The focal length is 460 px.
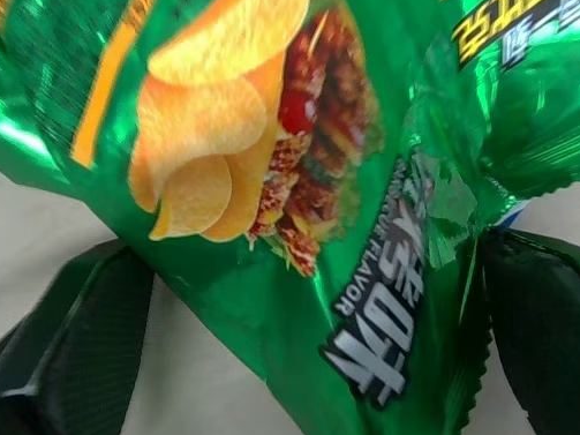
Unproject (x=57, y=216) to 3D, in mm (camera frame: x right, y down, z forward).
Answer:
(-53, 0, 101)

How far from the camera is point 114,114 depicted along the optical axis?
6.6 cm

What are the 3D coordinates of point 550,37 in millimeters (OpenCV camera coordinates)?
(50, -35, 87)

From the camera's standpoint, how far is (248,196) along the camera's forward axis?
69mm

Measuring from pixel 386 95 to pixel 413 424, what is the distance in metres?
0.05

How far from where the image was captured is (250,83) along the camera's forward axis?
0.07 m

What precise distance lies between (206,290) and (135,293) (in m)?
0.02

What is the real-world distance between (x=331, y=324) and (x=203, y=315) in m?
0.02

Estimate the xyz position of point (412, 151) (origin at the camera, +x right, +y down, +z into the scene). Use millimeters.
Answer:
(21, -11, 78)

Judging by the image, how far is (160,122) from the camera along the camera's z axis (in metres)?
0.07

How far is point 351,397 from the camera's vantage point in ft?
0.23

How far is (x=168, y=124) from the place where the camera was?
0.07 metres

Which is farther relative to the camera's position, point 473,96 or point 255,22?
point 473,96

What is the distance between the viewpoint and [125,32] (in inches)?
2.54

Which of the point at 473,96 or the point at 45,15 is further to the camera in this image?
the point at 473,96

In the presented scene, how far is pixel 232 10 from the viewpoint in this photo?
0.209 ft

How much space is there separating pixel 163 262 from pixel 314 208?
27 millimetres

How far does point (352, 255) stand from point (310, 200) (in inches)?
0.42

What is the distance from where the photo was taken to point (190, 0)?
6.3cm

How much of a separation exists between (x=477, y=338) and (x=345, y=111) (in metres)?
0.05
